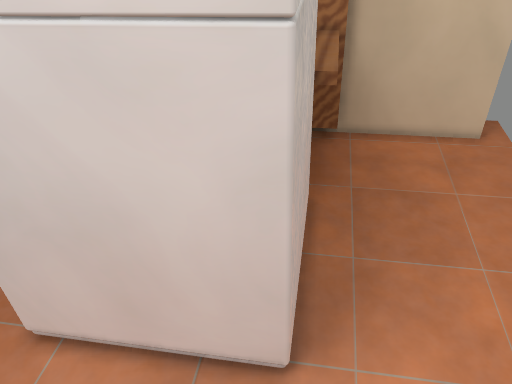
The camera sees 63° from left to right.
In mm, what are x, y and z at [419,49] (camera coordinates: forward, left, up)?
(1324, -523, 456)

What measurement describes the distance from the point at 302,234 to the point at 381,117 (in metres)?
0.720

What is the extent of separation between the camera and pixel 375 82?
1.411 m

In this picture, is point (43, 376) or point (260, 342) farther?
point (43, 376)

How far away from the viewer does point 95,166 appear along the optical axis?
562 millimetres

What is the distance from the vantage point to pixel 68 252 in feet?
2.237

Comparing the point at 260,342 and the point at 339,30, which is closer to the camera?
the point at 260,342

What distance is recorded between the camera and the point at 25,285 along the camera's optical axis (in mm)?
760

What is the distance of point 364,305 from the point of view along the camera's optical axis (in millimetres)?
906

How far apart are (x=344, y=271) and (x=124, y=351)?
0.518 m

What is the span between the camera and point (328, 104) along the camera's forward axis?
141.2 cm

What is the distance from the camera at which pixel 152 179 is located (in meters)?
0.559

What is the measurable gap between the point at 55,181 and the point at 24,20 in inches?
8.75

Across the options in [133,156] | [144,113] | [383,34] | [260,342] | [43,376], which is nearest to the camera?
[144,113]

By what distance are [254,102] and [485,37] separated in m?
1.134

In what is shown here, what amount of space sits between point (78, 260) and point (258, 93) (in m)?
0.438

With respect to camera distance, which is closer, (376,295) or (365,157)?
(376,295)

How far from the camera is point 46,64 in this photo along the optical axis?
1.585ft

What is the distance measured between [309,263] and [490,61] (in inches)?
35.38

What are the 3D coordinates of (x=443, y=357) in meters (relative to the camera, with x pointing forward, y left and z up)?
(0.801, -0.363, -0.320)

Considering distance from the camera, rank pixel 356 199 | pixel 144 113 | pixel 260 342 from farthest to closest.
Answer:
pixel 356 199
pixel 260 342
pixel 144 113

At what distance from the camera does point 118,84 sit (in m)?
0.483

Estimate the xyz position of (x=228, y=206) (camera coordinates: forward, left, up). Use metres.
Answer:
(0.565, 0.038, -0.020)
